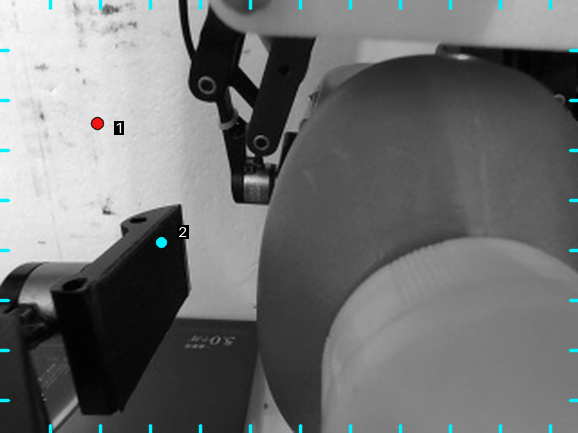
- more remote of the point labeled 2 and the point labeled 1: point labeled 1
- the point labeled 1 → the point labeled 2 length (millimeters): 225
